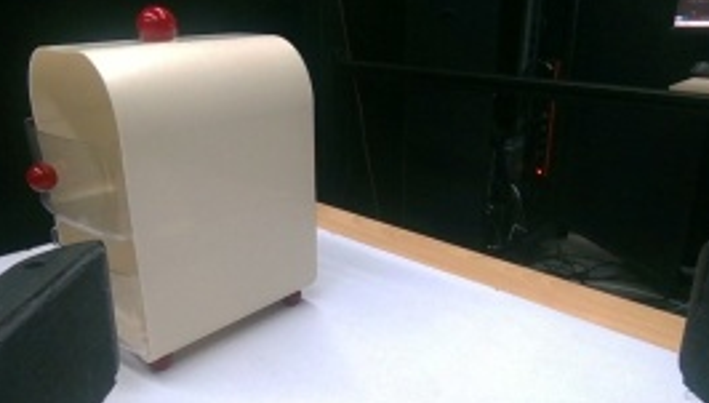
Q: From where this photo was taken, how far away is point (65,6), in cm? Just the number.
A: 119.1
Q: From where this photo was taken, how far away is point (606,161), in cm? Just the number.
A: 204.9
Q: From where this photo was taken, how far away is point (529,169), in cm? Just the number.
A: 228.3
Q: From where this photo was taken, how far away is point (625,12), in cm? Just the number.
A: 194.1
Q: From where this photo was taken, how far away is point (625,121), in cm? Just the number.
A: 195.1
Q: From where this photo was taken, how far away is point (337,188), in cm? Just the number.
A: 173.0
